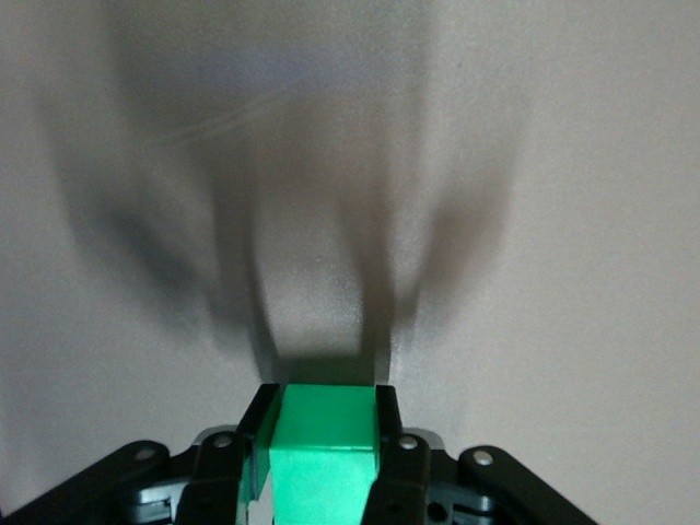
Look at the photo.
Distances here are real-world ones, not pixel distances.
(1) Next, the distance between the spot at pixel (418, 308) and the spot at pixel (111, 72).
Solution: 115 millimetres
(2) Depth-wise, how much farther is the spot at pixel (418, 308) than the spot at pixel (132, 468)?
Solution: 44 millimetres
(3) depth from camera for the spot at pixel (71, 153)
Solution: 123 millimetres
(4) Is the camera more than 210 millimetres away from the spot at pixel (111, 72)?
Solution: No
(5) Let me know the depth of the spot at pixel (544, 62).
Solution: 111 millimetres
(6) How far does the spot at pixel (540, 41) lie from the point of view of this shot?
Solution: 109 millimetres
